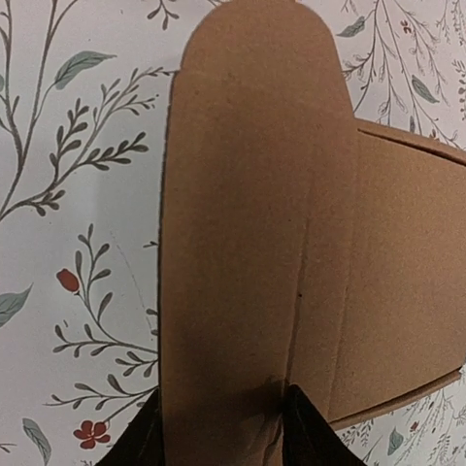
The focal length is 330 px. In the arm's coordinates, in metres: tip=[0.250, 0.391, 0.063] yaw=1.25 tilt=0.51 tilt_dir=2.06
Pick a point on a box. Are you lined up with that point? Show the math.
Box: pixel (322, 232)
Going straight down, the gripper lands at: (225, 401)
Gap right in the image ≈ 0.024 m
Gap up in the image ≈ 0.052 m
Image right, in the arm's axes = (cos(yaw), sin(yaw)) = (cos(1.25), sin(1.25)) = (0.315, 0.949)
Image up, in the arm's axes = (-sin(yaw), cos(yaw)) = (-0.949, 0.315)
Move = gap right · image right + gap up · image up = 0.024 · (0.315, 0.949) + 0.052 · (-0.949, 0.315) = (-0.042, 0.039) m
New position = tip + move = (0.250, 0.391) + (-0.042, 0.039) = (0.208, 0.430) m
Distance to move = √((-0.042)² + 0.039²) = 0.057 m
Lined up (within 0.02 m)? 0.057 ≥ 0.02, so no
